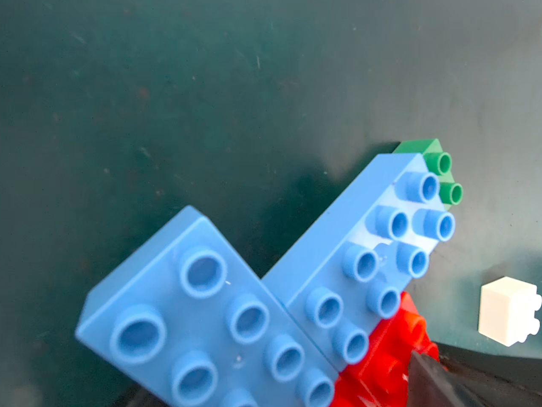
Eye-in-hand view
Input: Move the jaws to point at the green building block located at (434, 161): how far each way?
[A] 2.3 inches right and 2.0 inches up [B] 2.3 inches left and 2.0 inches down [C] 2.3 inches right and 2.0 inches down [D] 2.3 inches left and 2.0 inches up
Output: A
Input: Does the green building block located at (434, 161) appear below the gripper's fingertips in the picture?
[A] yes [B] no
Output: B
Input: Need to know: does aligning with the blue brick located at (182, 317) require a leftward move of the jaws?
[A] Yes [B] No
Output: A
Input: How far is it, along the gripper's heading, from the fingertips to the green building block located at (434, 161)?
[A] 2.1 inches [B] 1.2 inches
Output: A
